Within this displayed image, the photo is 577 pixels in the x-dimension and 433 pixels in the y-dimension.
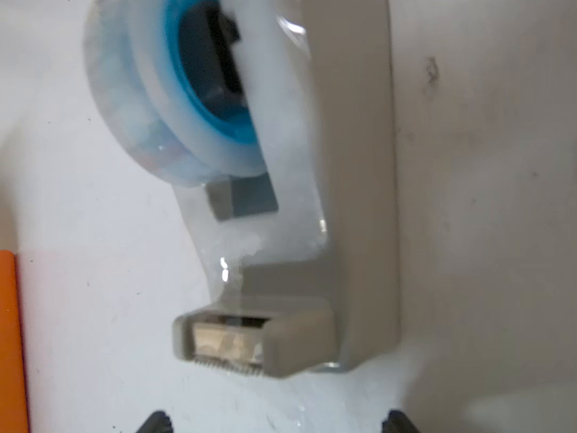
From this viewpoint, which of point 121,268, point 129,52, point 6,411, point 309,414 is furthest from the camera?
point 6,411

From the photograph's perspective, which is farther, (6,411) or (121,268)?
(6,411)

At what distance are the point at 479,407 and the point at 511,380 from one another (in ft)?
0.034

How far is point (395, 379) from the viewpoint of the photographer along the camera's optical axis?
0.102 metres

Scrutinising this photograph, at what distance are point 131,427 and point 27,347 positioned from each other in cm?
13.9

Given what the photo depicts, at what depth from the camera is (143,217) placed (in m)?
0.173

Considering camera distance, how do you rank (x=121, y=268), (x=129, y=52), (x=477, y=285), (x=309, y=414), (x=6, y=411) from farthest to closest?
(x=6, y=411)
(x=121, y=268)
(x=309, y=414)
(x=477, y=285)
(x=129, y=52)

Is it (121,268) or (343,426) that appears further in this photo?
(121,268)

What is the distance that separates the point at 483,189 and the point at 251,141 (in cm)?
5.8

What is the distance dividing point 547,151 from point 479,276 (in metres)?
0.031

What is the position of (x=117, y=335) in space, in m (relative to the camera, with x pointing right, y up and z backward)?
(-0.091, -0.059, -0.184)

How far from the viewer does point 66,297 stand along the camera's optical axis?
220mm

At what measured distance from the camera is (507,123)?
0.088m

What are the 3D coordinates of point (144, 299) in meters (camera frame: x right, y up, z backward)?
(-0.070, -0.038, -0.171)

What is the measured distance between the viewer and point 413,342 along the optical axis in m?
0.100

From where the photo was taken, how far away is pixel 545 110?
0.277 ft

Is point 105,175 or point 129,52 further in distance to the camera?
point 105,175

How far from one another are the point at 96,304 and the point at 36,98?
15.7 cm

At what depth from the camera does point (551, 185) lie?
83mm

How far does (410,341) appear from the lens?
0.328 ft

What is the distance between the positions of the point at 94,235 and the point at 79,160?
0.047 meters

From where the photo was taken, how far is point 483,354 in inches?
3.55

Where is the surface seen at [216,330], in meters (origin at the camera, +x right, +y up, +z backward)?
(-0.017, -0.025, -0.084)
